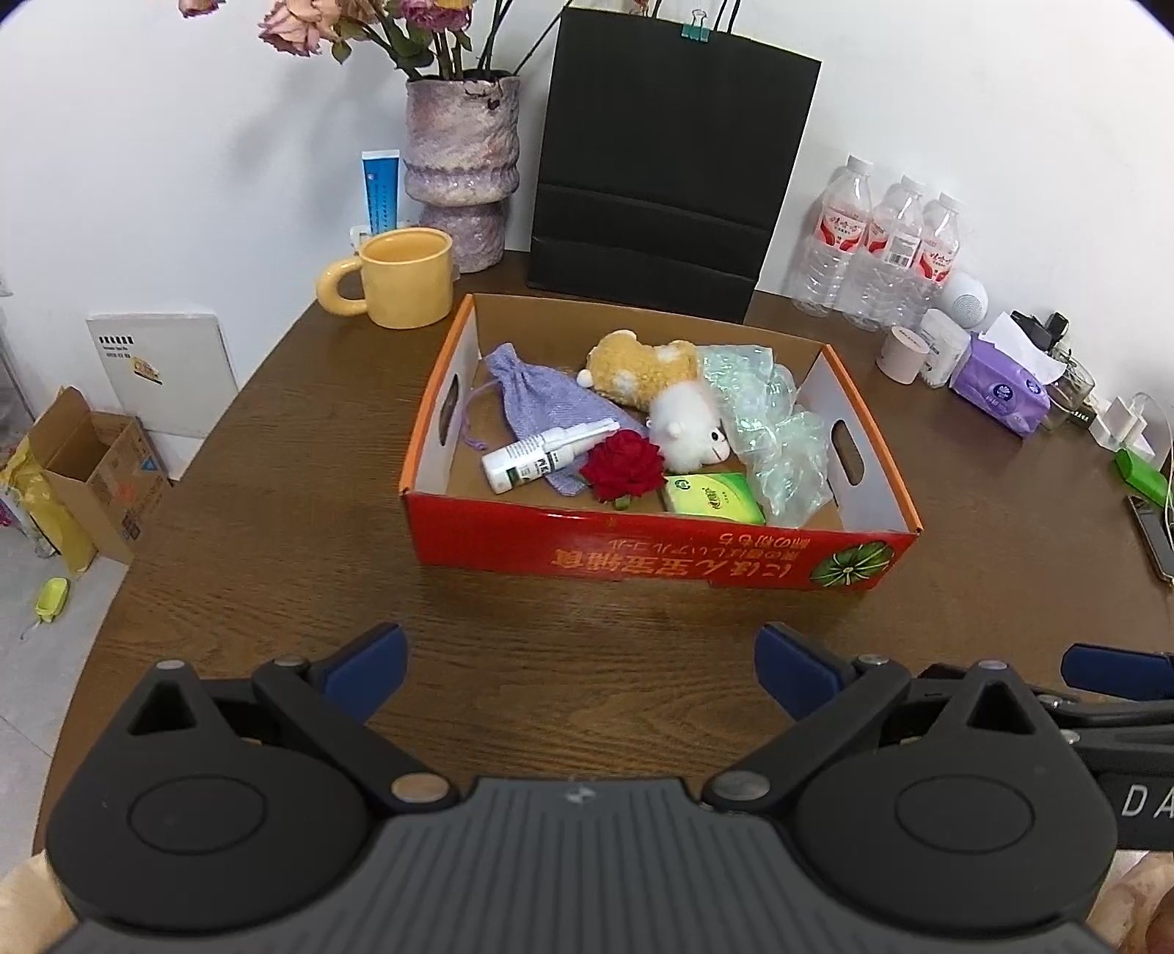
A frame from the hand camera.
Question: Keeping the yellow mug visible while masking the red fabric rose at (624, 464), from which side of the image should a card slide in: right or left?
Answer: right

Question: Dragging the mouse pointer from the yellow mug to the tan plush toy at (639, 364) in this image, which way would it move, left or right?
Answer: right

